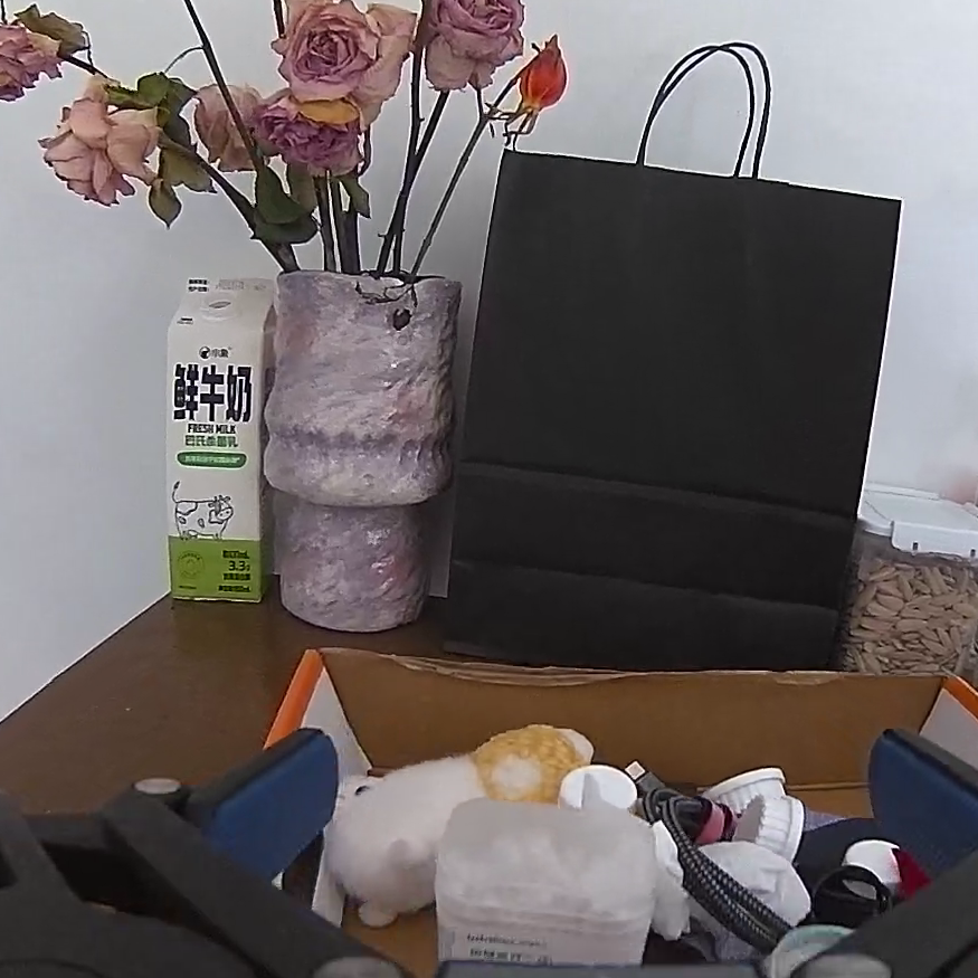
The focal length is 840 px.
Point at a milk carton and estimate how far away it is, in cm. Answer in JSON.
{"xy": [222, 323], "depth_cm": 52.5}
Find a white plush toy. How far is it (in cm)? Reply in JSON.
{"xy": [385, 833], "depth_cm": 28.9}
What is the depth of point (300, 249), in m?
0.52
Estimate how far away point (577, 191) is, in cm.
48.9
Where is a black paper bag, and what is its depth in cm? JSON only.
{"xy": [676, 338], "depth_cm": 50.2}
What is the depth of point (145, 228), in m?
0.59
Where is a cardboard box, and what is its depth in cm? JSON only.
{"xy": [695, 731], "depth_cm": 40.7}
